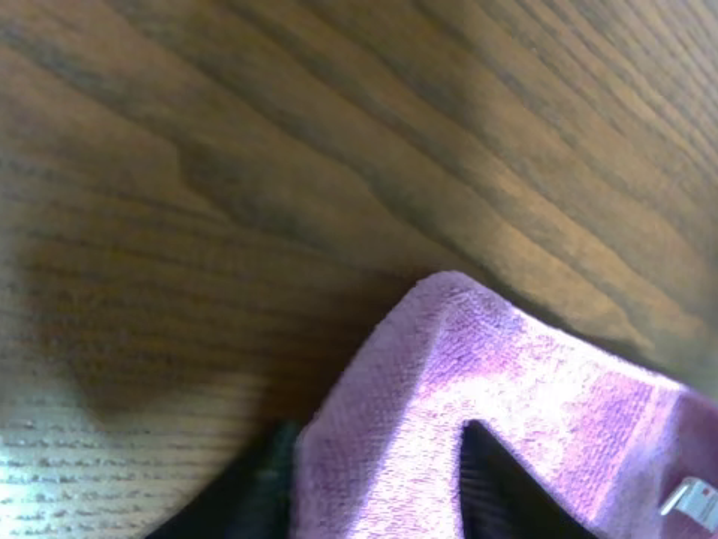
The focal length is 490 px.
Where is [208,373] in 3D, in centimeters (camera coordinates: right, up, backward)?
(-3.3, -2.3, -10.9)

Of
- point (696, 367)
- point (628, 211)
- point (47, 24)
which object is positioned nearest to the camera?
point (47, 24)

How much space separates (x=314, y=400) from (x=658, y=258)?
0.529ft

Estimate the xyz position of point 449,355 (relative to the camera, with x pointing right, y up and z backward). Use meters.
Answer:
(0.026, -0.024, -0.136)

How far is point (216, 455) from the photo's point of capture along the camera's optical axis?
114 millimetres

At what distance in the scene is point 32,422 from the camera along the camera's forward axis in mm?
93

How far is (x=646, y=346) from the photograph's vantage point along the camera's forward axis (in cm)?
21.1

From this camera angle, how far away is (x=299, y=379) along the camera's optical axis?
0.12m

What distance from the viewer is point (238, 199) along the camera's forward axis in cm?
10.4

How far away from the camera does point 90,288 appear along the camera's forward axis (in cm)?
9.3

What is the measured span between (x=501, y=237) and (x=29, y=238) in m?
0.12

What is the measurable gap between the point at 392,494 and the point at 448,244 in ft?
0.23

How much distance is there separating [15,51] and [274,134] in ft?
0.15

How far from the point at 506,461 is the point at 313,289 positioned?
0.06 metres

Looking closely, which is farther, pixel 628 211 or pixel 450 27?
pixel 628 211

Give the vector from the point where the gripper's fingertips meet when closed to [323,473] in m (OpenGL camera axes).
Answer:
(-0.010, -0.016, -0.024)

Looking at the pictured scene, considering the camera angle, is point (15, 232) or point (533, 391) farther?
point (533, 391)

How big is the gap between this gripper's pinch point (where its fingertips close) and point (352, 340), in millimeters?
35

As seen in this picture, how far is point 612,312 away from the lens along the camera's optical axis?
0.19 metres

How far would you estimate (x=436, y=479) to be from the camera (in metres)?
0.14

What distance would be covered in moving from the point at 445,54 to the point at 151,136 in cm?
7.4

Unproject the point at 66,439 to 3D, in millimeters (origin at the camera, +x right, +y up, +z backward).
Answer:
(-58, -33, -96)

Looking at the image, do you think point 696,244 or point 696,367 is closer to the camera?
point 696,244

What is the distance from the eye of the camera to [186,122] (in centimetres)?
9.5

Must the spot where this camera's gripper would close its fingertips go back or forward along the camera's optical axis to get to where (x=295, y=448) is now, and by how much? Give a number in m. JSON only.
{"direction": "forward", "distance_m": 0.018}

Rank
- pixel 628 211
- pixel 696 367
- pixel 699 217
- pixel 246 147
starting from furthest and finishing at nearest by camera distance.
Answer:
pixel 696 367 → pixel 699 217 → pixel 628 211 → pixel 246 147

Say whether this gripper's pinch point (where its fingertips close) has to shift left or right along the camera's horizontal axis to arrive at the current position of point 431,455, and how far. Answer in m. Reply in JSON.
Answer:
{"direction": "right", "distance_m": 0.020}
